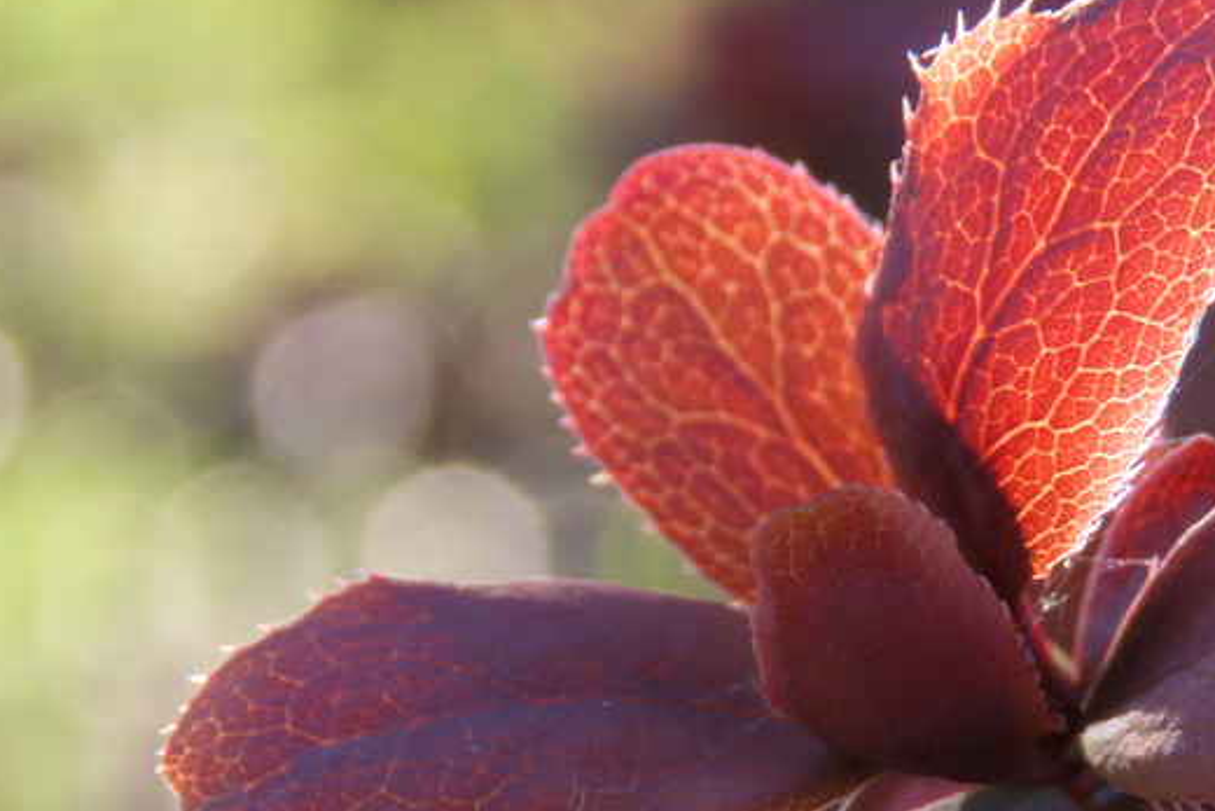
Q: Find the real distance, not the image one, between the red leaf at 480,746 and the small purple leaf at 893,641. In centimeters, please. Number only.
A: 1.2
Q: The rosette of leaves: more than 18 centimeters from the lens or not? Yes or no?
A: No.
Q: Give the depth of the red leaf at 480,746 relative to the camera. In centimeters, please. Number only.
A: 8.8
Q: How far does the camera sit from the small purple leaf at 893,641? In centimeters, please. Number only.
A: 8.7
